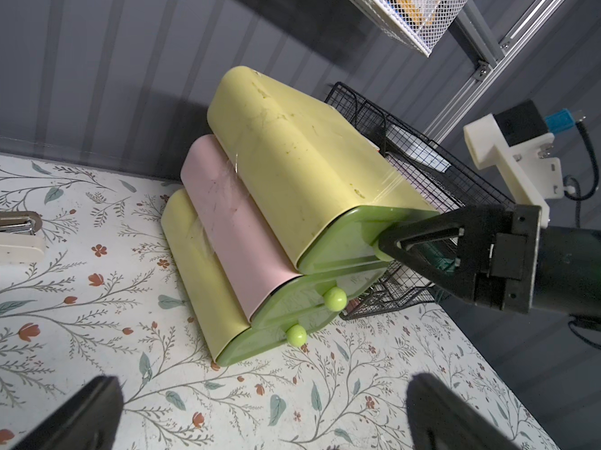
- From the spot at <417, 94>, how far is the spot at <187, 126>, in centimeters?
= 53.1
- How far is the spot at <417, 94> from where the picture was taken, in centimeters?
= 72.8
- Camera-wise, the spot at <573, 44> or the spot at <366, 162>, which is closer?
= spot at <366, 162>
- Along the viewing direction, how far away is the spot at <187, 126>, in centimeters?
= 47.3
